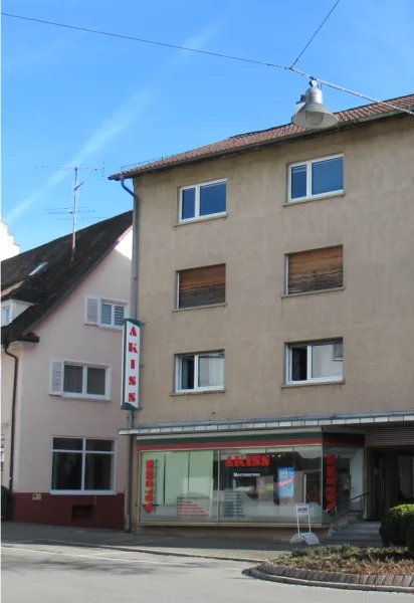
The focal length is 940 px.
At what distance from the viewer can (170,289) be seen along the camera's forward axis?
88.3ft

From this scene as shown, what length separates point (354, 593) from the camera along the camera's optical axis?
12.9 metres

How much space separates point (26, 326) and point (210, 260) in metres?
8.32

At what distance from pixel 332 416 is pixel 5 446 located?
12.7 m

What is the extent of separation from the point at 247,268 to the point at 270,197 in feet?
6.61

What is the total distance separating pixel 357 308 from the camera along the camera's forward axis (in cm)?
2320

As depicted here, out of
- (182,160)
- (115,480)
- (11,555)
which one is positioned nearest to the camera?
(11,555)

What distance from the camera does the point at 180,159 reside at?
27250 millimetres

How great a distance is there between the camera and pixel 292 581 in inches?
562

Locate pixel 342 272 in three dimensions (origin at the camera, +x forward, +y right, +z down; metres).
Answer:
(23.73, 3.40, -0.72)

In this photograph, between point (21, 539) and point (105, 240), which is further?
point (105, 240)

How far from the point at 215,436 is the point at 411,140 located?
9.15 meters

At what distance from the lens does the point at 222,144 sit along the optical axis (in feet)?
95.3

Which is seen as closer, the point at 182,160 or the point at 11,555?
the point at 11,555

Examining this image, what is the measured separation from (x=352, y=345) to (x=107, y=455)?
13106mm

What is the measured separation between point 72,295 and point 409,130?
46.5 ft

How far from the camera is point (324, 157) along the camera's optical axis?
24594 mm

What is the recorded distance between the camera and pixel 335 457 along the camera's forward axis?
913 inches

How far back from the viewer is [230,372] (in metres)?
25.3

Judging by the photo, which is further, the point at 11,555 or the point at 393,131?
the point at 393,131

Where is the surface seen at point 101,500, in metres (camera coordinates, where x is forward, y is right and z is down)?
(32.47, -3.61, 6.87)

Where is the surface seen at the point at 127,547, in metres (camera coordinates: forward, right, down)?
(21.33, -1.81, 5.56)

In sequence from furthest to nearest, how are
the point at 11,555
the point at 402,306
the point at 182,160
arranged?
the point at 182,160 → the point at 402,306 → the point at 11,555
